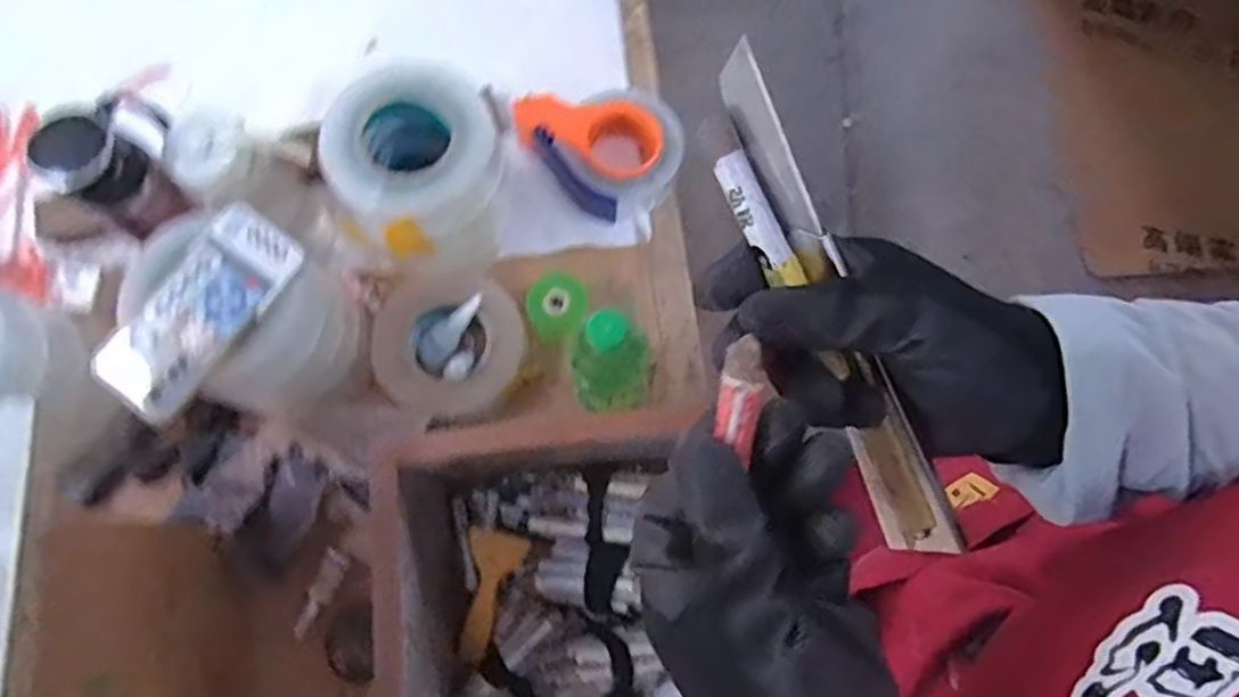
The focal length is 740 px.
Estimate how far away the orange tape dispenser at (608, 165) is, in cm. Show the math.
Opposite edges: (518, 139), (684, 139)
True size: about 17.3 cm
Size in the image = 684 - 518 = 166 px
Depth = focal length * true size / size in the image = 740 * 17.3 / 166 = 77.1 cm
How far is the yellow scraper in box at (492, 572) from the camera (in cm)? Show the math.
Opposite edges: (488, 528), (476, 665)
True size: about 11.8 cm
Size in the image = sqrt((488 - 476)^2 + (665 - 528)^2) = 138 px
Depth = focal length * true size / size in the image = 740 * 11.8 / 138 = 63.3 cm
